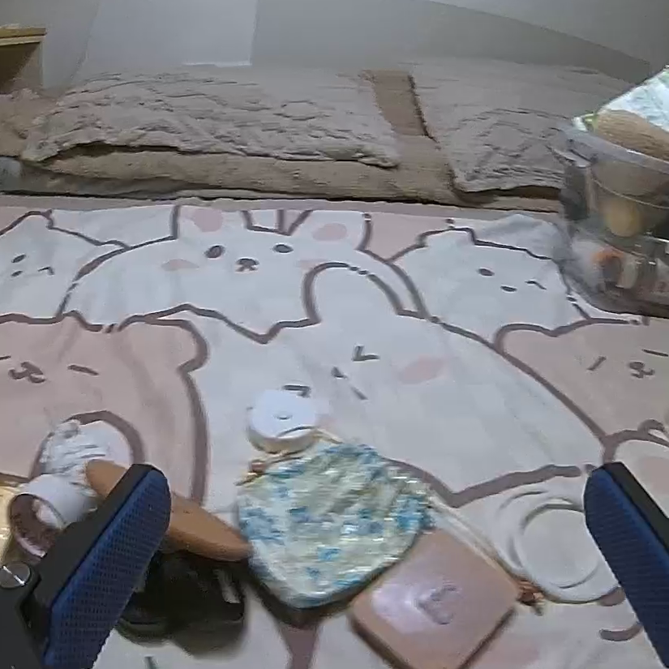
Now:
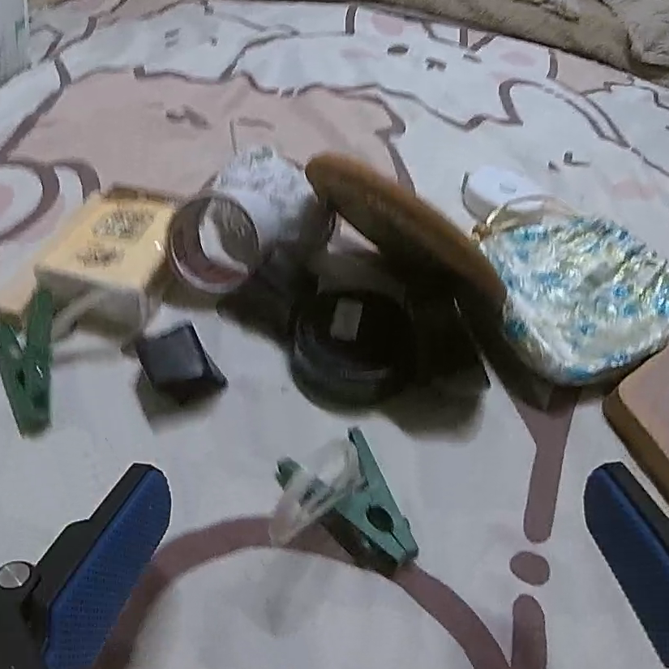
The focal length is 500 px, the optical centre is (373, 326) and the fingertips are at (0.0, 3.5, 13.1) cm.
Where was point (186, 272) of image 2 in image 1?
[28, 544]
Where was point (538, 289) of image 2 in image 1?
[289, 525]
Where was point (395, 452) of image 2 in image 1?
out of view
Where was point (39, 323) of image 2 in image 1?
out of view
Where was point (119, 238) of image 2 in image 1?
out of view
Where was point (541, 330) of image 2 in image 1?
[282, 567]
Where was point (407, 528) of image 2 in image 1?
out of view
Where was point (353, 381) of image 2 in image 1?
[146, 623]
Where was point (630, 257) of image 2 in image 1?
[375, 478]
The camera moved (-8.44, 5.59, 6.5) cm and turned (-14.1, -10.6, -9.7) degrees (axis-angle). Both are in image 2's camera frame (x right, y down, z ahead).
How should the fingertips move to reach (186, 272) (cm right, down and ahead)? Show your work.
In image 1: (28, 544)
Lens distortion: too large to triangulate
Depth ≈ 20.1 cm
Right of the camera ≈ -7.9 cm
Down from the camera ≈ -2.3 cm
Offset = (right, down, depth) - fingertips = (-7.9, -2.3, 20.1) - (0.0, 3.5, 13.1) = (-7.9, -5.8, 7.0) cm
Would closing now pinch that exact spot? no
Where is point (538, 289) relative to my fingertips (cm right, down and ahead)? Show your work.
In image 1: (289, 525)
Lens distortion: too large to triangulate
Depth ≈ 22.2 cm
Right of the camera ≈ 7.6 cm
Down from the camera ≈ -1.7 cm
Offset = (right, down, depth) - fingertips = (7.6, -1.7, 22.2) - (0.0, 3.5, 13.1) = (7.6, -5.2, 9.1) cm
Would closing now pinch that exact spot? no
